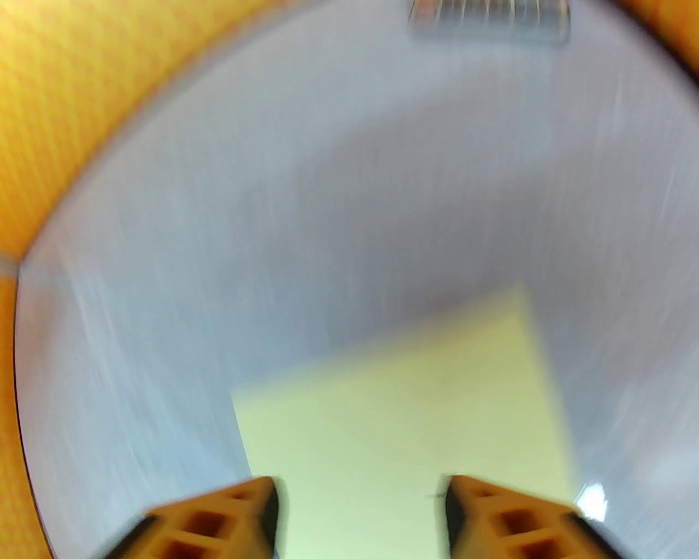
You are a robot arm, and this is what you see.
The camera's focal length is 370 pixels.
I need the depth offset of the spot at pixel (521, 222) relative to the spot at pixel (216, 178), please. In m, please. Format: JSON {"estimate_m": -0.105}
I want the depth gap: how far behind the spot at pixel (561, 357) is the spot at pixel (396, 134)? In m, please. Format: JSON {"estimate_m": 0.064}
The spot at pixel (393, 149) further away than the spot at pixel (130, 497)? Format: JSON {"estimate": false}
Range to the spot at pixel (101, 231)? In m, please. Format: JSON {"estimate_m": 0.370}
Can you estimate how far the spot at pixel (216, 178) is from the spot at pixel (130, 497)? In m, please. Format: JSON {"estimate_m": 0.319}
